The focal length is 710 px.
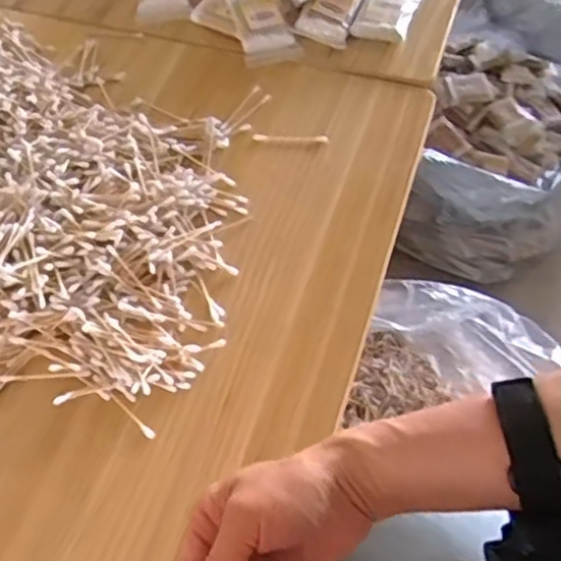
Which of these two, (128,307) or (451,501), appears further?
(128,307)

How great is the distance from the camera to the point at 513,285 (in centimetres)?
130.4

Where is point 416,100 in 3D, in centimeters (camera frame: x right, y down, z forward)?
(14.7, -19.6, 77.5)

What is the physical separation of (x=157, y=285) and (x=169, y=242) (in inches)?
1.61

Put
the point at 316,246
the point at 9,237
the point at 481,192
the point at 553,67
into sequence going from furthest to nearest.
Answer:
1. the point at 553,67
2. the point at 481,192
3. the point at 316,246
4. the point at 9,237

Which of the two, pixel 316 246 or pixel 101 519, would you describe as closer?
pixel 101 519

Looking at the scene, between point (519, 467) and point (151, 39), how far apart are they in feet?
2.17

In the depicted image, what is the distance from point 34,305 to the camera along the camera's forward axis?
1.995ft

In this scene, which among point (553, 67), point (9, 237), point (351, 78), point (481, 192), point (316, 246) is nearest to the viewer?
point (9, 237)

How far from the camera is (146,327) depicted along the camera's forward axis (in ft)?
2.01

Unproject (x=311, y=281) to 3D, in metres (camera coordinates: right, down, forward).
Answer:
(0.027, 0.000, 0.661)

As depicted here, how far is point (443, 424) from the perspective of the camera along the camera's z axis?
40.3cm

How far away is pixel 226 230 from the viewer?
684 mm

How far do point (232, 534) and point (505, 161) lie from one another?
1043mm

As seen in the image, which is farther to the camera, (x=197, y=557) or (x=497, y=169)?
(x=497, y=169)

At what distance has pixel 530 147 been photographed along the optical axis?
1296 millimetres

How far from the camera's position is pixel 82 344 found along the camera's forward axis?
60.7cm

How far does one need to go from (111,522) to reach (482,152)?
3.134ft

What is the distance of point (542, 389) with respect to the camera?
1.309ft

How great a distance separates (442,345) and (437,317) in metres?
0.05

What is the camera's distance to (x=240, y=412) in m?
0.58

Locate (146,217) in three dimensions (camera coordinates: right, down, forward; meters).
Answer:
(-0.126, -0.059, 0.659)

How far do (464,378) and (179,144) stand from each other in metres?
0.55
